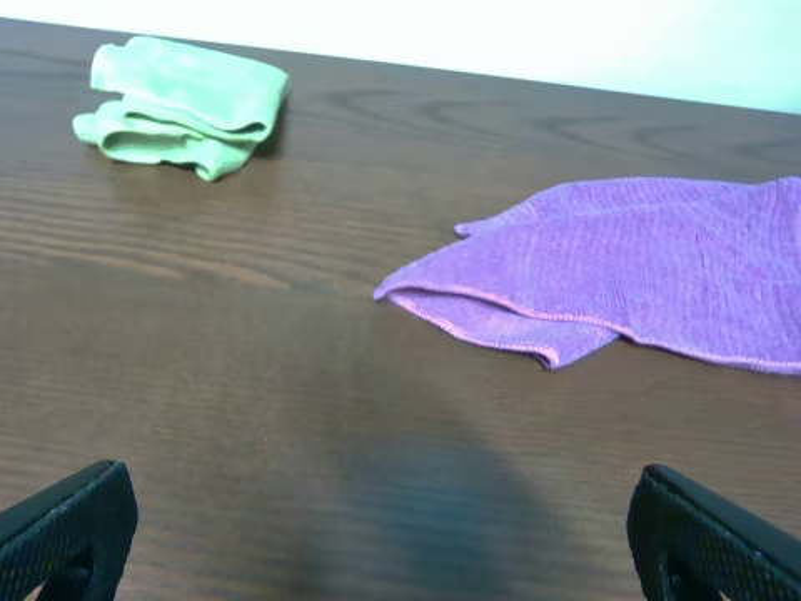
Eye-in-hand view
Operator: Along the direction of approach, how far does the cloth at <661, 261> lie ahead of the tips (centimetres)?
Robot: 27.9cm
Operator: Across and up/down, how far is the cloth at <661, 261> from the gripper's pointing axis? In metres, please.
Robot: 0.197m right; 0.067m down
